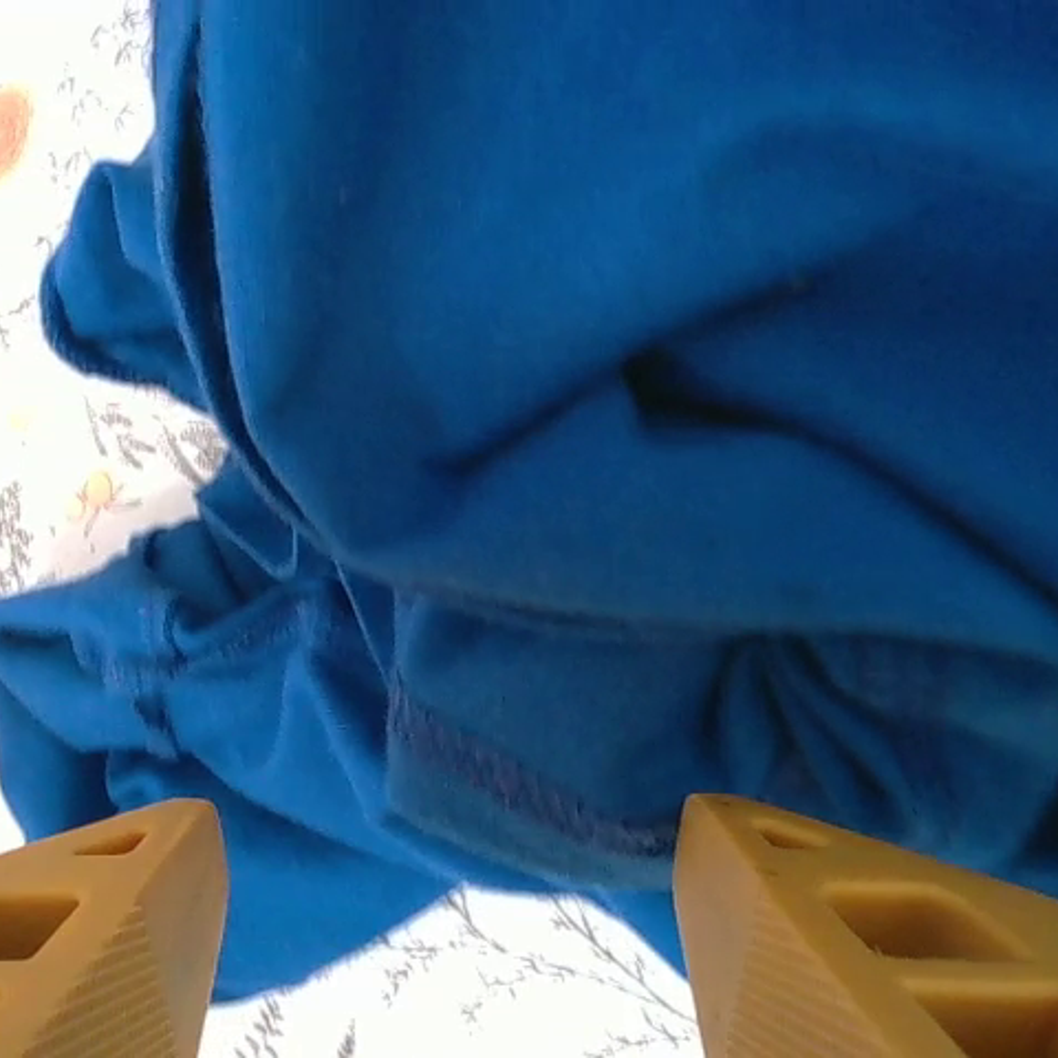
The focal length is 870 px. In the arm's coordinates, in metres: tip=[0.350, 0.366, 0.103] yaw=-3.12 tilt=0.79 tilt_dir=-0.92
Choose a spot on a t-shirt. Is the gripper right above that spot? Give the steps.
T-shirt: pixel (620, 441)
Spot straight below the gripper: (520, 818)
Error right in the picture: about 0.022 m
Error up in the picture: about 0.042 m
Picture right, in the arm's axes = (cos(yaw), sin(yaw)) = (cos(-3.12), sin(-3.12)) = (-1.000, -0.022)
Picture up, in the arm's axes = (-sin(yaw), cos(yaw)) = (0.022, -1.000)
Move = error right * picture right + error up * picture up = 0.022 * (-1.000, -0.022) + 0.042 * (0.022, -1.000) = (-0.021, -0.042) m
New position = tip + move = (0.350, 0.366) + (-0.021, -0.042) = (0.329, 0.324) m
Length of the move = sqrt((-0.021)^2 + (-0.042)^2) = 0.047 m
Lined up (within 0.02 m)? 0.047 >= 0.02, so no
